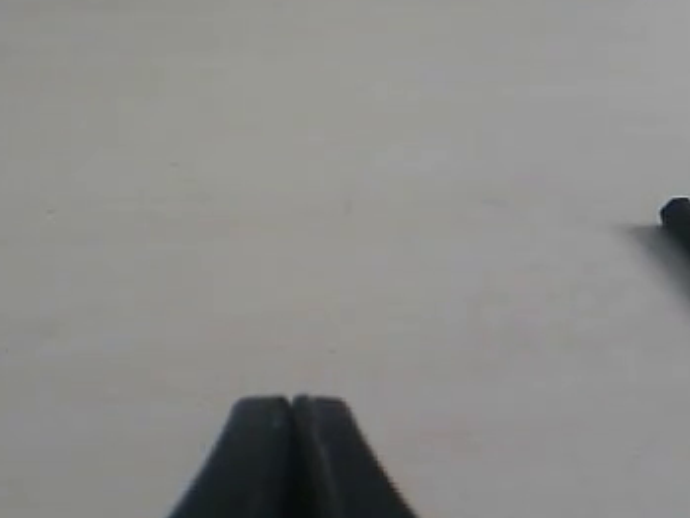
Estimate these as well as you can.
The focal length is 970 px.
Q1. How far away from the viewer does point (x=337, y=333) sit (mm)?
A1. Estimated at 392mm.

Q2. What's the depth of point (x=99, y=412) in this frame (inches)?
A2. I'd estimate 14in.

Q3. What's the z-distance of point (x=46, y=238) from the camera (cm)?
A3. 42cm or so.

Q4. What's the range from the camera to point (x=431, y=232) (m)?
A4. Depth: 0.45m.

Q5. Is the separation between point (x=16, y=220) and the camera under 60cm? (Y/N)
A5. Y

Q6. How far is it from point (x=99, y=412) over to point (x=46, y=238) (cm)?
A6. Approximately 11cm.

